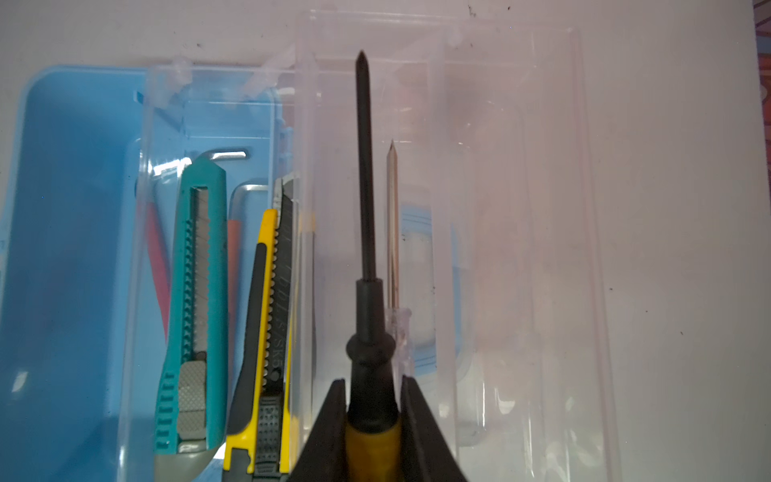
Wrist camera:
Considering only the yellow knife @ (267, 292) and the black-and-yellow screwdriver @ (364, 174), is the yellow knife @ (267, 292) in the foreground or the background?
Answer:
the background
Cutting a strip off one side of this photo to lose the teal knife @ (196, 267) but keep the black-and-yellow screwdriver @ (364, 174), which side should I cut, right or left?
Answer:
left
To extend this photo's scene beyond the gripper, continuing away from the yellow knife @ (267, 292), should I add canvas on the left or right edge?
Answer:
right
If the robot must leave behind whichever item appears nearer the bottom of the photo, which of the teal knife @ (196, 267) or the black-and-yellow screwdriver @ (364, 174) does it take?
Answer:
the black-and-yellow screwdriver
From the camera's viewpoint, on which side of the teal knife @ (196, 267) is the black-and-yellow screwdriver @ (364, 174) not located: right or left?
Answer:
left
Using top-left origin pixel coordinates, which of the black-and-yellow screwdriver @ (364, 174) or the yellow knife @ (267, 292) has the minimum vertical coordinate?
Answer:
the black-and-yellow screwdriver
